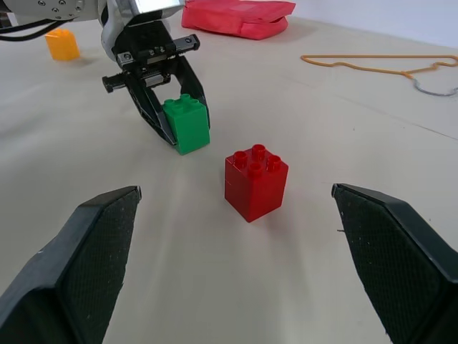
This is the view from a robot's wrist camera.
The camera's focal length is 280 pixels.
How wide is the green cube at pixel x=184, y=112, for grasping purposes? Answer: Best guess: 0.034 m.
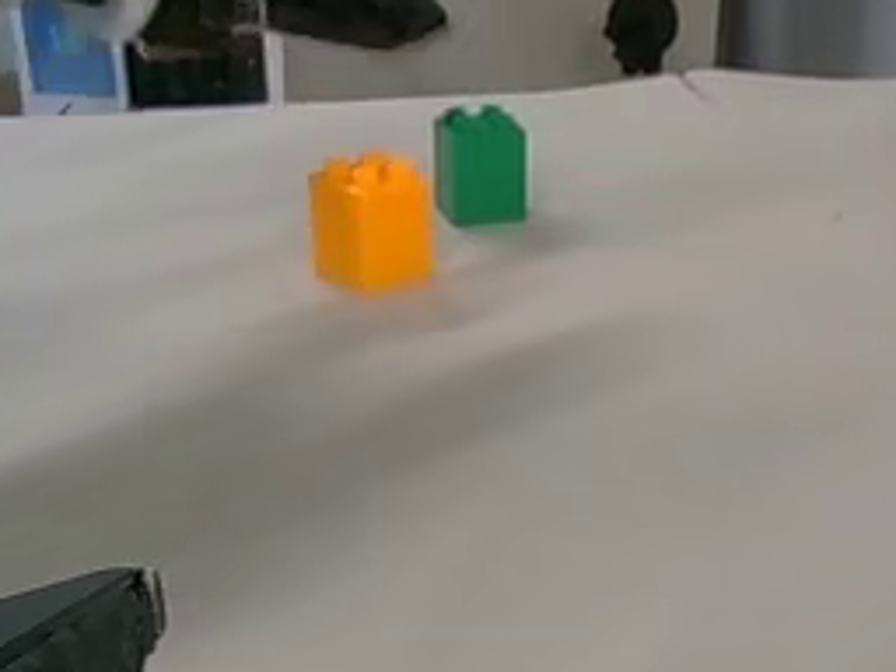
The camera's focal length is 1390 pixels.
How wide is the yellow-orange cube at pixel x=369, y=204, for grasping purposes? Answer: Best guess: 0.041 m.
